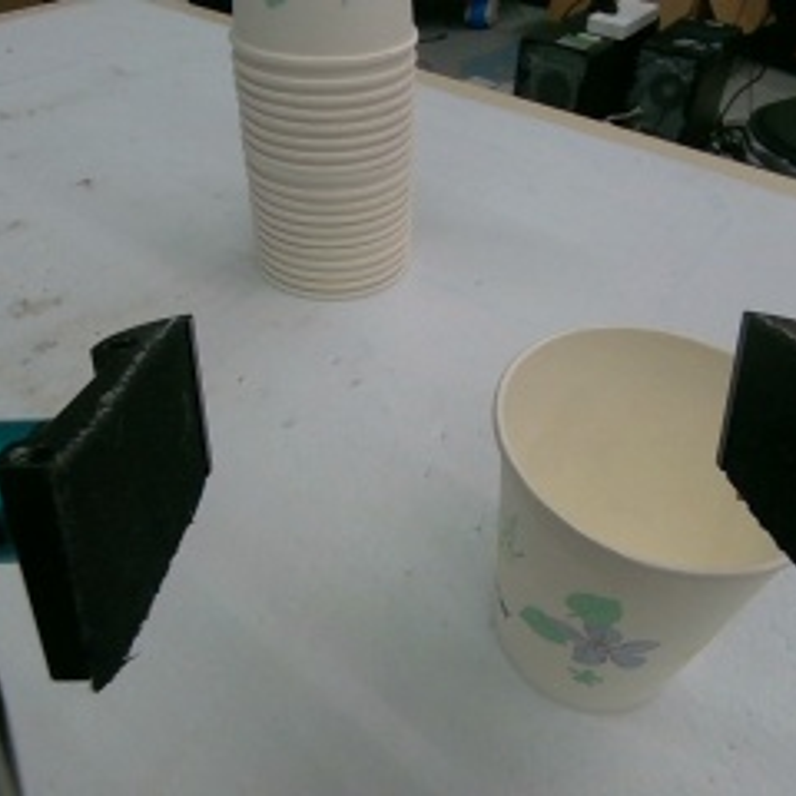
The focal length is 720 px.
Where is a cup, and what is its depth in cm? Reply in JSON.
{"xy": [628, 396], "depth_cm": 18.6}
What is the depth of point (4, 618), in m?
0.201
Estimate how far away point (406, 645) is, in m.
0.200
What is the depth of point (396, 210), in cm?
30.8
